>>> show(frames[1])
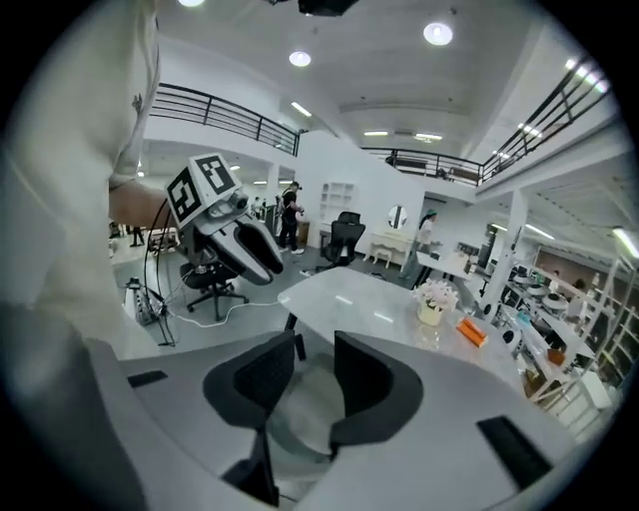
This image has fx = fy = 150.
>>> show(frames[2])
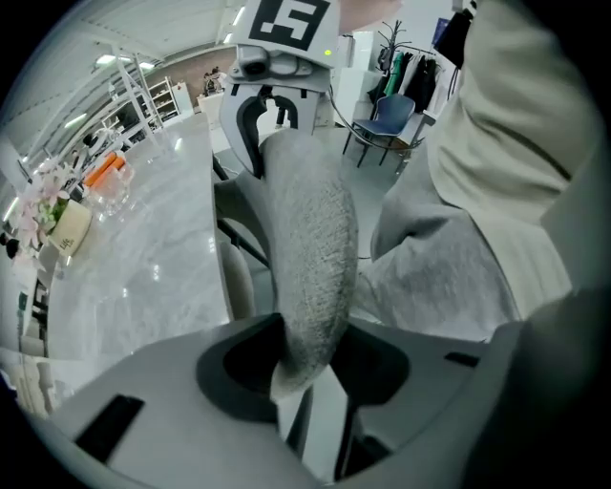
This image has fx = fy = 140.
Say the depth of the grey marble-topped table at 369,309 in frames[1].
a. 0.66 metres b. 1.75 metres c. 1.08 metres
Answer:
a. 0.66 metres
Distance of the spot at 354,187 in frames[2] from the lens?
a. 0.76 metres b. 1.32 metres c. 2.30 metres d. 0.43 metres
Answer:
b. 1.32 metres
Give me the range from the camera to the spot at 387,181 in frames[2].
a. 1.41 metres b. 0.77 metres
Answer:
a. 1.41 metres
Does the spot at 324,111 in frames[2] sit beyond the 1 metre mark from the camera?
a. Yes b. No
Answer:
a. Yes
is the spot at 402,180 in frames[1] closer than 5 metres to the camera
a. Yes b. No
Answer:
a. Yes
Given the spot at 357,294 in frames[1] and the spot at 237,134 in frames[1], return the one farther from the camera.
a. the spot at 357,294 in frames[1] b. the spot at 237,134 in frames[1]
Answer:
b. the spot at 237,134 in frames[1]
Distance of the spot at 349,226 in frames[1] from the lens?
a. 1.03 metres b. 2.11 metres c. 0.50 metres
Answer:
b. 2.11 metres
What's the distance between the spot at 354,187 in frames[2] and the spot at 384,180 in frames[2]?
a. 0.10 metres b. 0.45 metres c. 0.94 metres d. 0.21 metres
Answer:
b. 0.45 metres
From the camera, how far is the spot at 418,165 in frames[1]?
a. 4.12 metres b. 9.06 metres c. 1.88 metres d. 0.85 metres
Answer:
a. 4.12 metres
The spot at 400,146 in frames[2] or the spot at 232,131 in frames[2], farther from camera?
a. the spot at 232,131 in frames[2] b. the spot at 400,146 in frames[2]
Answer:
b. the spot at 400,146 in frames[2]
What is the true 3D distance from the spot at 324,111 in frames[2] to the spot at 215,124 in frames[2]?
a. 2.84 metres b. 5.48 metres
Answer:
a. 2.84 metres
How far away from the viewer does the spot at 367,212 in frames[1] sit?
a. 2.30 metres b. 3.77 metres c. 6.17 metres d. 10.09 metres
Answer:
b. 3.77 metres
